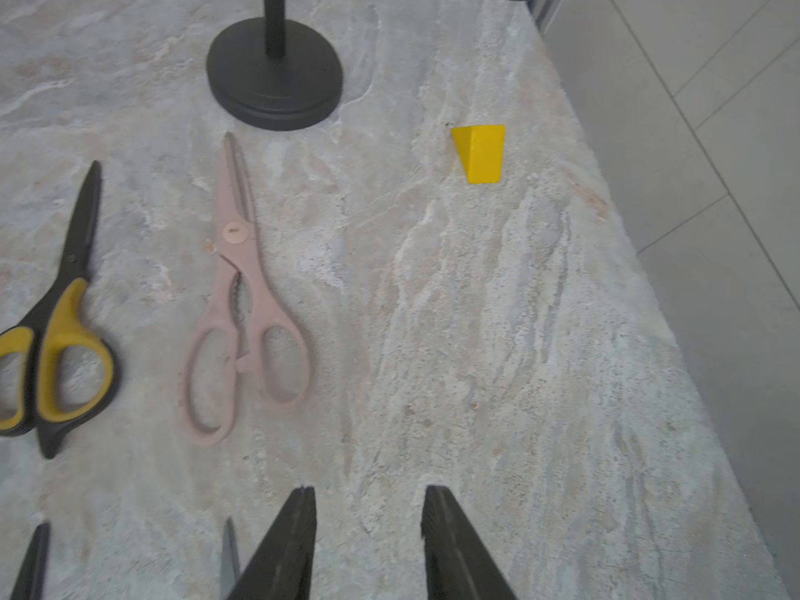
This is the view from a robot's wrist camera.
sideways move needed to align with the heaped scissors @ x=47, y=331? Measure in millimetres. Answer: left: 182 mm
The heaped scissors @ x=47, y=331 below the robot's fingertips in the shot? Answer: no
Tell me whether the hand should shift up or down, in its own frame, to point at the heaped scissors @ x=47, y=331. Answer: down
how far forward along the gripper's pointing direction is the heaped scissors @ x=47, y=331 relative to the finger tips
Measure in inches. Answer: ~4.2 in
